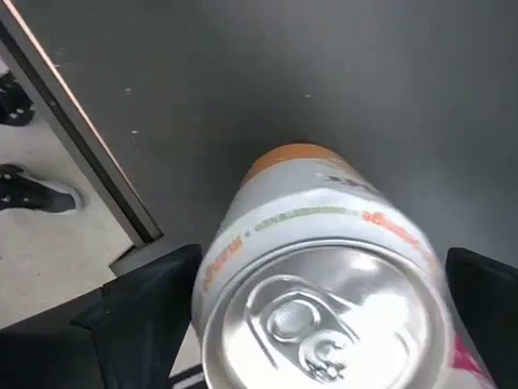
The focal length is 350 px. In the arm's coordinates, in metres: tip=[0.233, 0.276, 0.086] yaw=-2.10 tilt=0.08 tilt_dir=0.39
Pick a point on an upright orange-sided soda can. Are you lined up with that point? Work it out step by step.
Upright orange-sided soda can: pixel (318, 281)
Going straight down, the gripper lands at: (327, 257)
Gap right in the picture ≈ -0.003 m
Gap up in the picture ≈ 0.003 m
Picture right, in the arm's axes = (cos(yaw), sin(yaw)) = (cos(-2.10), sin(-2.10)) = (-0.505, -0.863)
Picture up, in the arm's axes = (-sin(yaw), cos(yaw)) = (0.863, -0.505)
Move = gap right × picture right + gap up × picture up = -0.003 × (-0.505, -0.863) + 0.003 × (0.863, -0.505) = (0.004, 0.001) m
Target = tip + move = (0.233, 0.276) + (0.004, 0.001) = (0.237, 0.277) m
Length of the move = √(0.004² + 0.001²) = 0.004 m
Lined up (within 0.02 m)? 0.004 < 0.02, so yes
